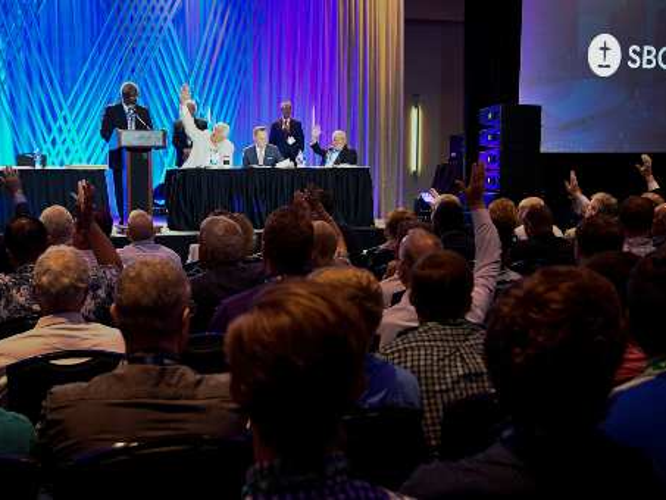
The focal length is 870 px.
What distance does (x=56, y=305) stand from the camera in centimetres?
266

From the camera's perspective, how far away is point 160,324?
6.83ft

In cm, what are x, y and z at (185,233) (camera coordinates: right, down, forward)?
(-148, -17, 867)

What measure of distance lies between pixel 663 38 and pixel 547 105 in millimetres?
1738

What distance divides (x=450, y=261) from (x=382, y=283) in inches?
48.8

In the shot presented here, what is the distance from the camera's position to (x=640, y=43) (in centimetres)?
1092

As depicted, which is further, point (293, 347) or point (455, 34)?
point (455, 34)

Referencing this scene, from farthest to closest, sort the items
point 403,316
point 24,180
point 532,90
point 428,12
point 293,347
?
point 428,12 > point 532,90 > point 24,180 > point 403,316 > point 293,347

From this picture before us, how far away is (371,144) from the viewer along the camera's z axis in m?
11.9

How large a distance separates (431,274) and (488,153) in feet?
26.7

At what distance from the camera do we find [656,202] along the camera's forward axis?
216 inches

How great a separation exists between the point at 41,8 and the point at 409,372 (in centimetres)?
998

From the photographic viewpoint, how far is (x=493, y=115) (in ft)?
33.1

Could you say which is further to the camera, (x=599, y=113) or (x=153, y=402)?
(x=599, y=113)

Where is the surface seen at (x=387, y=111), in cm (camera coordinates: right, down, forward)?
(74, -190, 1184)

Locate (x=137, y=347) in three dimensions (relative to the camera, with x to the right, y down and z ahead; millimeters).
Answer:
(-473, 236, 2079)

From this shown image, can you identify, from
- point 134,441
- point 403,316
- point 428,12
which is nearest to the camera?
point 134,441

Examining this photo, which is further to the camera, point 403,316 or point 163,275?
point 403,316

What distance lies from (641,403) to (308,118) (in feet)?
34.2

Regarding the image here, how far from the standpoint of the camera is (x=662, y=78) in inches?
434

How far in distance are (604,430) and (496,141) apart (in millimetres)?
8762

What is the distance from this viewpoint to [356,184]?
9.57 metres

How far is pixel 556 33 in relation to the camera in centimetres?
1067
